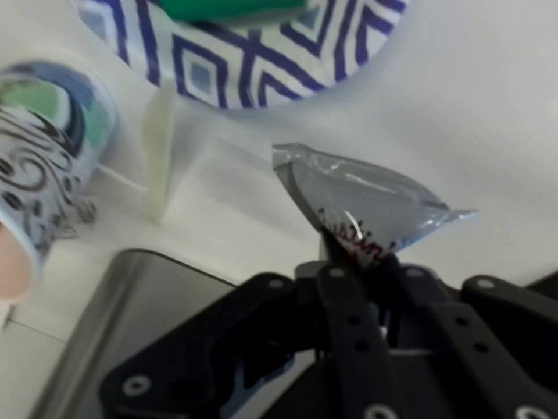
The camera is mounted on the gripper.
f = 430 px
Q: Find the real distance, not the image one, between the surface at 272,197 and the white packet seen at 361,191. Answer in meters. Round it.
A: 0.13 meters
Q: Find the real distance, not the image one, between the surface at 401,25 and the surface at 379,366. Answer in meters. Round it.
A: 0.17 meters
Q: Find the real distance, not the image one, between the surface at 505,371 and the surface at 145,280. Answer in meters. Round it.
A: 0.26 meters
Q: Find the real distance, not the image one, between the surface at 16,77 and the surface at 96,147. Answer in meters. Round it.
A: 0.05 meters
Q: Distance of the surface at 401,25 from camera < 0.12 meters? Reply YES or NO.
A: NO
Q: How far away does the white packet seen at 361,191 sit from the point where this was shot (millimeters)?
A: 160 millimeters
